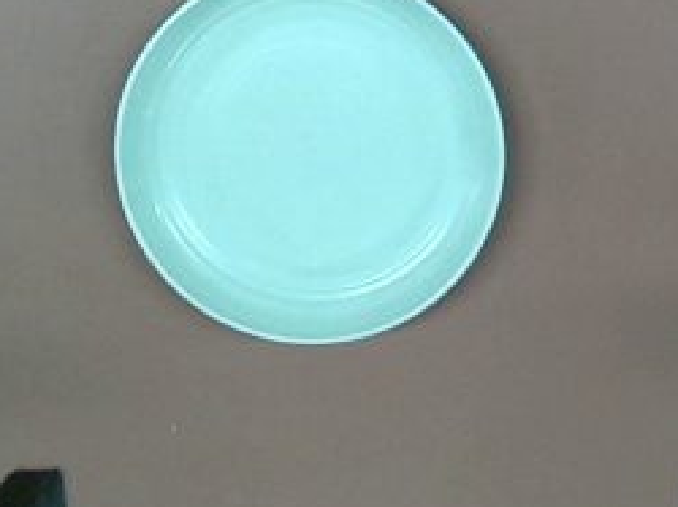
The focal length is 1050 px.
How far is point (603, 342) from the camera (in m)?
0.578
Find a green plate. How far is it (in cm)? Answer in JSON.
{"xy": [313, 155], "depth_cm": 55.7}
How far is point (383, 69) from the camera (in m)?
0.549
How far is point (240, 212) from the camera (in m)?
0.560
